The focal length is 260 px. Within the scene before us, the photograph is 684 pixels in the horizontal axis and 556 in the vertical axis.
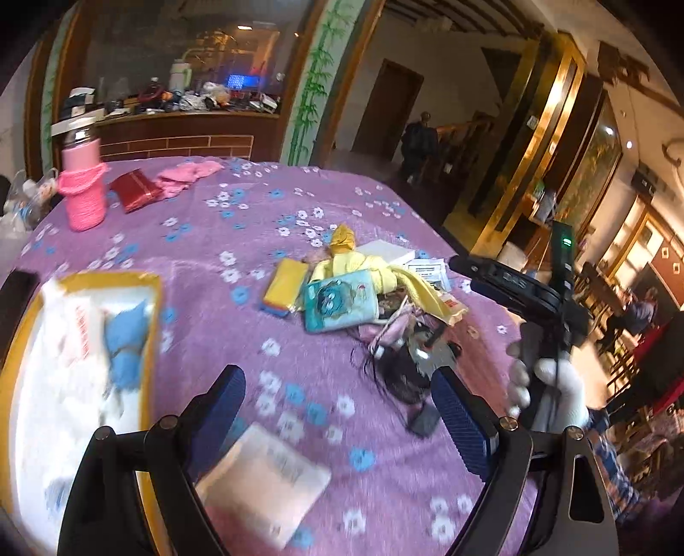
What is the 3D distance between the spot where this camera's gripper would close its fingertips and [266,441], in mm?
113

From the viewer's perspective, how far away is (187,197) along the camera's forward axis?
410 millimetres

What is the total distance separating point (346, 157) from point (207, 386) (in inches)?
173.68

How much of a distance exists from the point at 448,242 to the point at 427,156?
126.7cm

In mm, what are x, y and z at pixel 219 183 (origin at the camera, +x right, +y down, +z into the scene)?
(-245, -233, 473)

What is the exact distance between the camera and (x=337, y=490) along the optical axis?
16.7 centimetres

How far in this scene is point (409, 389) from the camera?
0.772 feet

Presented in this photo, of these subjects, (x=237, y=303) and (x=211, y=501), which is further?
(x=237, y=303)

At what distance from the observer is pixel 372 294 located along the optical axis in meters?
0.265

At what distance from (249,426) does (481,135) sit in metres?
3.859

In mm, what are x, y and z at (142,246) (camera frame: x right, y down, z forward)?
(-274, -70, 292)

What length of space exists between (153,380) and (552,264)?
0.377m

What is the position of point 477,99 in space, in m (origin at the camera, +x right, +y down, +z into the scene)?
(2.489, -3.506, 3.202)

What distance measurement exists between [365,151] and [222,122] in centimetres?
403.5

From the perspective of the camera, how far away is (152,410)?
0.162m

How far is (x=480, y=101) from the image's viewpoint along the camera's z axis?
3212 millimetres

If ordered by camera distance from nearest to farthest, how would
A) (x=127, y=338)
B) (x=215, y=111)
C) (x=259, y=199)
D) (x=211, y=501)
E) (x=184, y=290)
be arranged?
(x=211, y=501), (x=127, y=338), (x=184, y=290), (x=259, y=199), (x=215, y=111)

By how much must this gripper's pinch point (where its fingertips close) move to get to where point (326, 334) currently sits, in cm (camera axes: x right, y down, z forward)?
(-1.2, 0.8, 15.8)

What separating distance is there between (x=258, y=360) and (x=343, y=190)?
1.711 ft

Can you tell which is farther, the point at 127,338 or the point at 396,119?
the point at 396,119

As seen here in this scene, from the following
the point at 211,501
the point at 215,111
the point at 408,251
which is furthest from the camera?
the point at 215,111

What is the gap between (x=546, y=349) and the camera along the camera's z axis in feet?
0.629

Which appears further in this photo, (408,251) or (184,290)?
(408,251)

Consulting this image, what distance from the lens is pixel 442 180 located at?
9.667 feet

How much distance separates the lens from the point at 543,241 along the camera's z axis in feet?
6.825

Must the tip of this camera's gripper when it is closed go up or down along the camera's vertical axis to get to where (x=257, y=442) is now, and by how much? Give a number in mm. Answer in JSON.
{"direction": "down", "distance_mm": 82}

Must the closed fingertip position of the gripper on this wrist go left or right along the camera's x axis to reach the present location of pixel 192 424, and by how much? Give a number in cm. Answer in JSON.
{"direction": "left", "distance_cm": 4.7}
